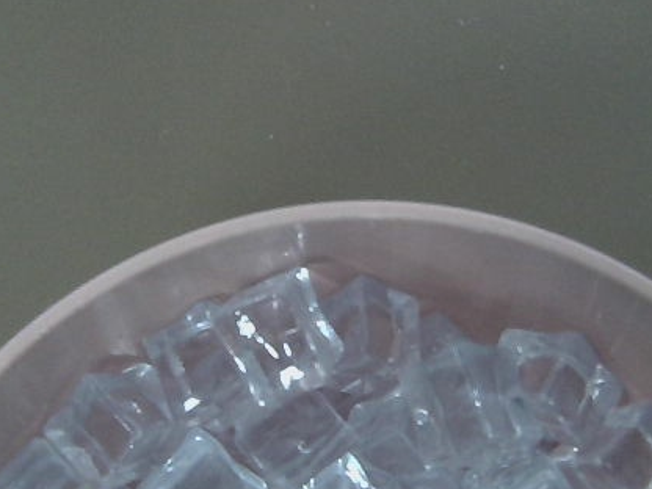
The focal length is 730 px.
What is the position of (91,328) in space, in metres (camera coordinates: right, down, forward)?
(-0.045, 0.016, 0.141)

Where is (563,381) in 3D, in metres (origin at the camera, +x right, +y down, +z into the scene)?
(0.054, 0.031, 0.165)

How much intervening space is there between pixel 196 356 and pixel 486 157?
12.4 cm

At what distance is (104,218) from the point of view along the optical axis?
0.778 feet

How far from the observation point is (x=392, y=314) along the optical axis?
166mm

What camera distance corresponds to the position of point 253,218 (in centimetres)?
13.6

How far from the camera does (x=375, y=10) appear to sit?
0.801ft

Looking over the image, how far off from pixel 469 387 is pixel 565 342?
2.4cm

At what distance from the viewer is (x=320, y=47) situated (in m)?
0.243

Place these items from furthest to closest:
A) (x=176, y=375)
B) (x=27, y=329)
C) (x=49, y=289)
(x=49, y=289), (x=176, y=375), (x=27, y=329)

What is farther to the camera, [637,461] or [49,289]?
[49,289]

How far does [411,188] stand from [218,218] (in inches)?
2.48

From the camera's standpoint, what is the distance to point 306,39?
24.3cm

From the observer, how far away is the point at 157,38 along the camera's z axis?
0.245m

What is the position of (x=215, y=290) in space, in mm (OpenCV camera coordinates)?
(-23, 10, 151)

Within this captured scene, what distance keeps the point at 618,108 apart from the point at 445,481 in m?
0.141

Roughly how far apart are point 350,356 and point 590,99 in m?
0.132

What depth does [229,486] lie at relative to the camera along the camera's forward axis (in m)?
0.159

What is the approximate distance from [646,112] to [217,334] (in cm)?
16.3

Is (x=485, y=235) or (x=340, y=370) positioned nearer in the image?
(x=485, y=235)

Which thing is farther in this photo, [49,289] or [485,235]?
[49,289]

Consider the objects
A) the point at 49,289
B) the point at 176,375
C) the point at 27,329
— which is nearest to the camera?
the point at 27,329

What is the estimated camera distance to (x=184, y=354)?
0.157m
